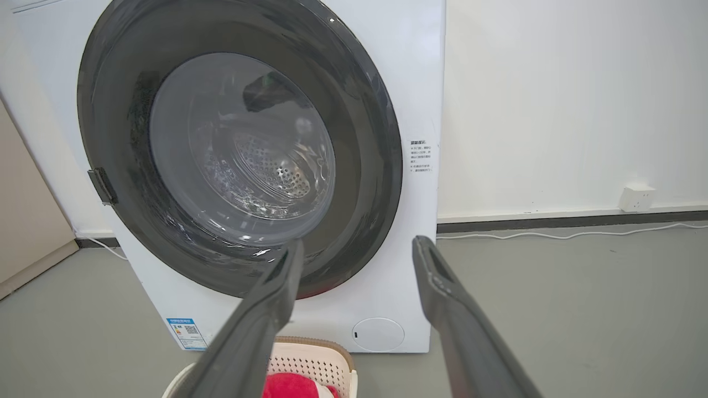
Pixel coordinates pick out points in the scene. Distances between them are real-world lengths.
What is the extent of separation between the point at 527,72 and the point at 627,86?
14.75 inches

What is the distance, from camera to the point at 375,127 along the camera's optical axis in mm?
364

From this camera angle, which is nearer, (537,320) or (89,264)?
(537,320)

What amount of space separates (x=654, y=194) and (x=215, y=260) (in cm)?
164.0

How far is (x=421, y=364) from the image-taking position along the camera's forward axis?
634mm

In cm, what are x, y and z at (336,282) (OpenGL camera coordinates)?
(-3.2, -11.2, -49.9)

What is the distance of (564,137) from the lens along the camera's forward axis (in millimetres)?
993

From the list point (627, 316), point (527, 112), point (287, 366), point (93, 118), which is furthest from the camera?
point (527, 112)

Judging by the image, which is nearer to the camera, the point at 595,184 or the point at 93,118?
the point at 93,118

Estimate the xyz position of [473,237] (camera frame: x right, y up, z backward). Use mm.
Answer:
(498, -64, -1124)

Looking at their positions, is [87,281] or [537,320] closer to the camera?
[537,320]

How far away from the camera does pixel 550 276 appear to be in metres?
0.859

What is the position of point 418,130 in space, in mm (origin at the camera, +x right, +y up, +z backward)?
(96, 136, -401)

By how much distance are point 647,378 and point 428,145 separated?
2.244 ft

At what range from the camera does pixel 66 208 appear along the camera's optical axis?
1.343 meters

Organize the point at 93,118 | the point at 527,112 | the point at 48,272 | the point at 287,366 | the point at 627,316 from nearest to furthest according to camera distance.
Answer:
the point at 93,118 < the point at 287,366 < the point at 627,316 < the point at 527,112 < the point at 48,272

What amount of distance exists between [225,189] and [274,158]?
116 millimetres

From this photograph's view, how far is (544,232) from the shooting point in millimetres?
1093

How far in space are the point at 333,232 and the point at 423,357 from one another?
42.1 centimetres

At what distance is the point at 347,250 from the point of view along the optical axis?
0.458 meters

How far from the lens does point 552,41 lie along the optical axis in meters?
0.838

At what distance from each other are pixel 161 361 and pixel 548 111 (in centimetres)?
147.2

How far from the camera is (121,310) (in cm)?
94.9
